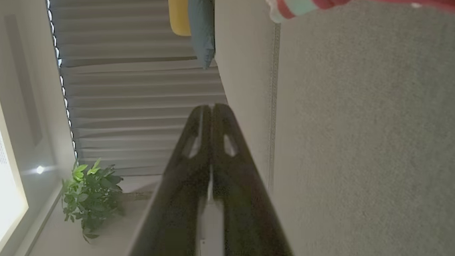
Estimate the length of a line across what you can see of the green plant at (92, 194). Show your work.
Physical size: about 76.5 cm
Edges: (65, 218), (117, 175)
Size in the image = sqrt((117 - 65)^2 + (218 - 175)^2) = 67 px
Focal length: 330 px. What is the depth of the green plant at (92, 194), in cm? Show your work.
Distance from the camera = focal length * physical size / size in the image = 330 * 76.5 / 67 = 376.8 cm
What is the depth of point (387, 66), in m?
0.186
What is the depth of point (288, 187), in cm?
38.8
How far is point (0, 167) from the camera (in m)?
3.101
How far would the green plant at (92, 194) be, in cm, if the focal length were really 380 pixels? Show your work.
Distance from the camera = focal length * physical size / size in the image = 380 * 76.5 / 67 = 433.9 cm
